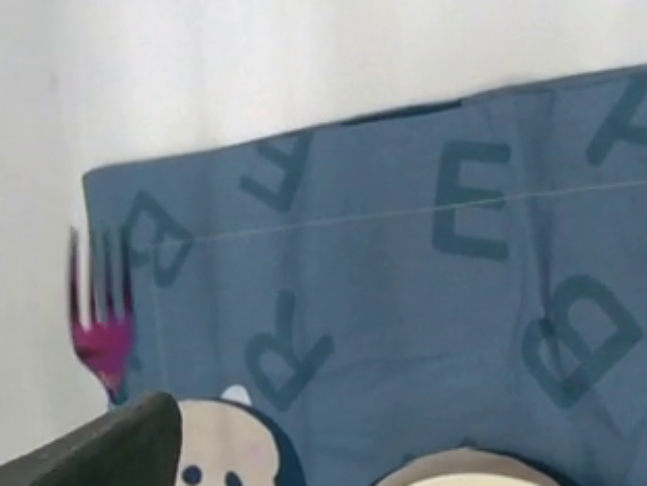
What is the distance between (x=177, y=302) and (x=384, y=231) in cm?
15.0

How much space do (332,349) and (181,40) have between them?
8.28 inches

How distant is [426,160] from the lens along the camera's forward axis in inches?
16.70

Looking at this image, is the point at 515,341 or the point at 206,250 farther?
the point at 206,250

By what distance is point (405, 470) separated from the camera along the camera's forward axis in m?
0.428

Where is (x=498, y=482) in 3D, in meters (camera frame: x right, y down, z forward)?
(0.084, 0.115, 0.377)

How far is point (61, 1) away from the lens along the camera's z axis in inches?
22.38

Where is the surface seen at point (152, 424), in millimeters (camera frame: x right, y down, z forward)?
(-28, 30, 137)

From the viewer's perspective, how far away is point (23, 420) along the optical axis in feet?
1.936

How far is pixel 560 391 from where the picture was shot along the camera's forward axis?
38.1cm

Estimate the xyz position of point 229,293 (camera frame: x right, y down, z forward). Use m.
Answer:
(-0.054, 0.031, 0.493)

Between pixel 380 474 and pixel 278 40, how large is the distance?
24.9 cm

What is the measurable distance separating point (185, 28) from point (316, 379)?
0.225 metres

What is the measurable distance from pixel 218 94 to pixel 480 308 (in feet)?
0.674

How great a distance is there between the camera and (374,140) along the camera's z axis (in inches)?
17.36

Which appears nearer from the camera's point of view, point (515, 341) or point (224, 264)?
point (515, 341)

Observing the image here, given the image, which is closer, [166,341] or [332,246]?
[332,246]

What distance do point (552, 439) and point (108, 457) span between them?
307 millimetres

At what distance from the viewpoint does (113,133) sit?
543 millimetres

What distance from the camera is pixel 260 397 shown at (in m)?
0.480

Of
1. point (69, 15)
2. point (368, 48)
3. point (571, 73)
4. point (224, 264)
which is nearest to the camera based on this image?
point (571, 73)

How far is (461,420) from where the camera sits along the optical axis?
0.412 m

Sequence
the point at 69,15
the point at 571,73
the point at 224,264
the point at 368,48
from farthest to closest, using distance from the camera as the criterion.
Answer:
1. the point at 69,15
2. the point at 224,264
3. the point at 368,48
4. the point at 571,73
